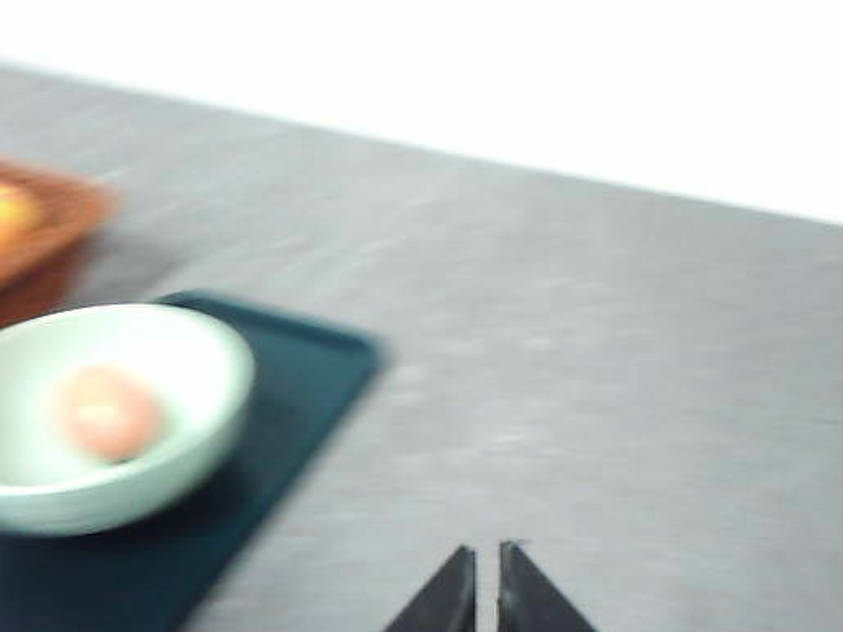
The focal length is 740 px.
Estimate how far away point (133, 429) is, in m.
0.359
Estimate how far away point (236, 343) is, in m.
0.464
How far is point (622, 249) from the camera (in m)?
0.602
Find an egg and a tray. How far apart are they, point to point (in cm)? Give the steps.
Egg: pixel (108, 416), depth ≈ 35.2 cm
Tray: pixel (63, 621), depth ≈ 30.5 cm
Gap across the image ≈ 8.2 cm
Depth gap = 35.2 - 30.5 = 4.7 cm
Distance = sqrt(gap across the image^2 + depth gap^2) = sqrt(8.2^2 + 4.7^2) = 9.5 cm
